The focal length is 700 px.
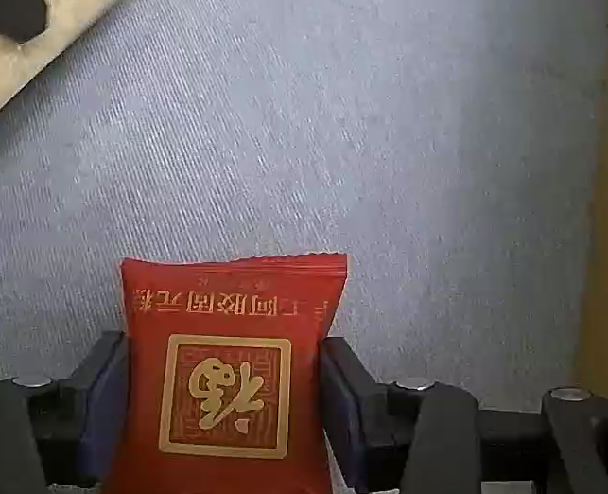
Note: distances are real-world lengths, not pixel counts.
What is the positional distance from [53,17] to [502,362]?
0.165 meters

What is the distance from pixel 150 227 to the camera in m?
0.203

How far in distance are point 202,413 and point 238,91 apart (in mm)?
132

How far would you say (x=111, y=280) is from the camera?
19.5 cm

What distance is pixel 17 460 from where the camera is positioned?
0.240 ft

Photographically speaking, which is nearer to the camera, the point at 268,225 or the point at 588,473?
the point at 588,473

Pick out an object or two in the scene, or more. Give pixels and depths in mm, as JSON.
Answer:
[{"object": "red sachet", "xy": [228, 384], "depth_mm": 128}]

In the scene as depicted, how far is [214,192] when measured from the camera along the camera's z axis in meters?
0.210

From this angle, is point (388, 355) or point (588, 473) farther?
point (388, 355)

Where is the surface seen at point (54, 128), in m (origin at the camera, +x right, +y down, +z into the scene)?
(-0.080, -0.038, 0.218)

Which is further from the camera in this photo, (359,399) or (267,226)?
(267,226)

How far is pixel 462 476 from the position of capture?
75 mm

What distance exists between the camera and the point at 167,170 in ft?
0.698

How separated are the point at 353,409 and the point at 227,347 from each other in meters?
0.035

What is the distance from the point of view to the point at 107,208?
0.205 meters

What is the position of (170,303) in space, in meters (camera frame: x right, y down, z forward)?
(-0.026, 0.011, 0.138)

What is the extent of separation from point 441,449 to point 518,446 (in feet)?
0.051

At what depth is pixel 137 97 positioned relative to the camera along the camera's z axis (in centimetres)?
22.6
